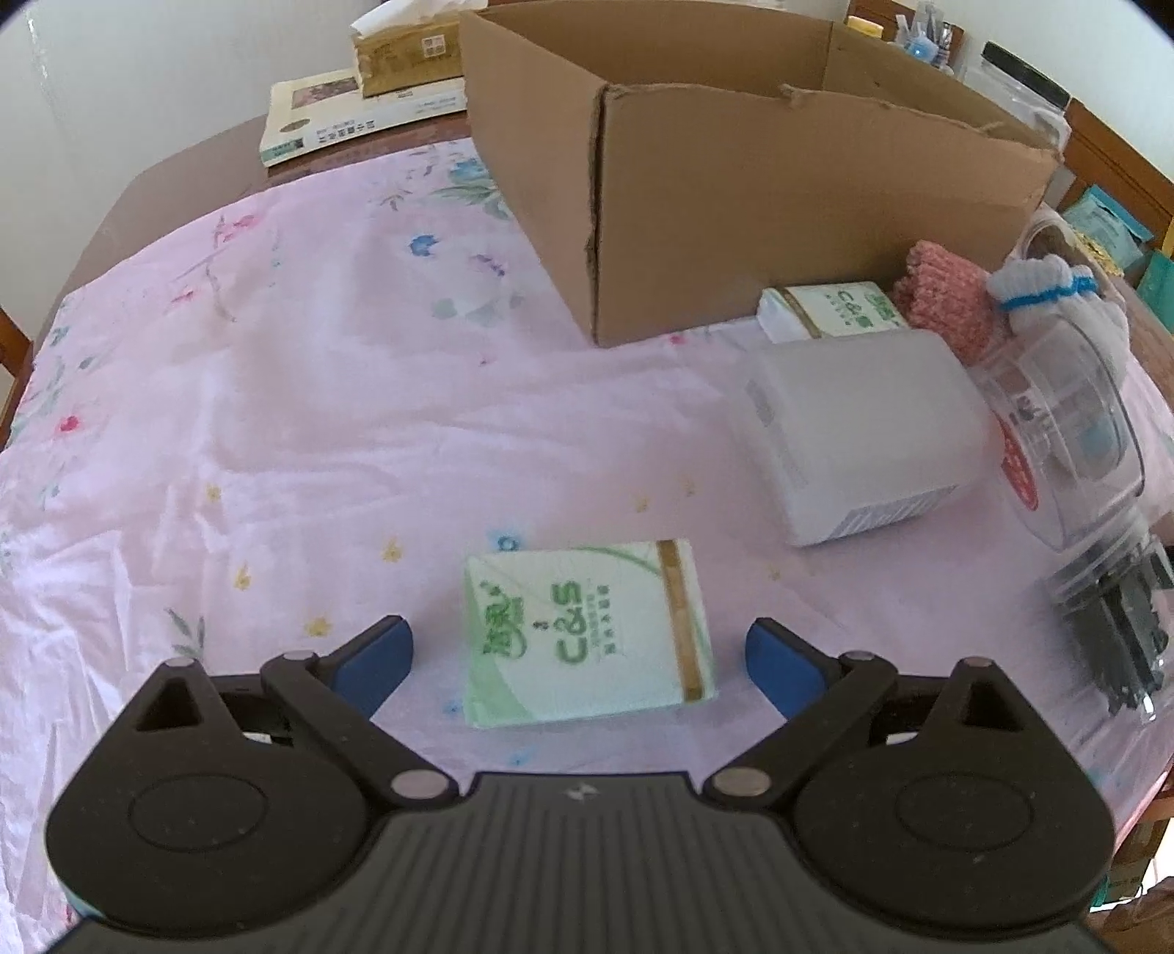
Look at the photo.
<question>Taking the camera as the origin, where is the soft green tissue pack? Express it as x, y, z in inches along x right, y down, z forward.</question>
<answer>(0.0, 1.4, 5.3)</answer>
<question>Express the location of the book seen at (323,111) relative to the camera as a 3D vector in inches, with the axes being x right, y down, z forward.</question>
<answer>(-8.6, -12.8, 13.5)</answer>
